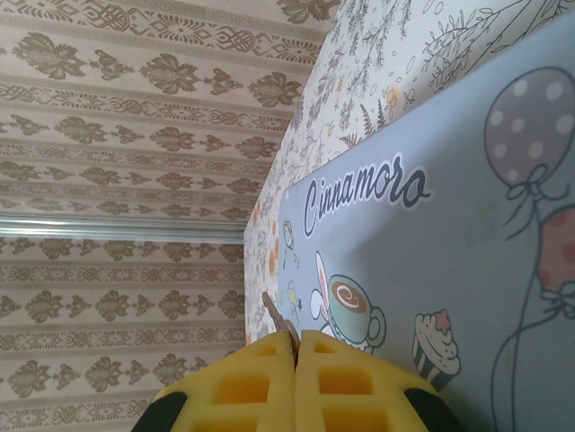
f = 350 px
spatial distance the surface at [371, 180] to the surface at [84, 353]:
843 millimetres
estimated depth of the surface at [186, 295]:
839 millimetres
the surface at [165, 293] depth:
829 millimetres
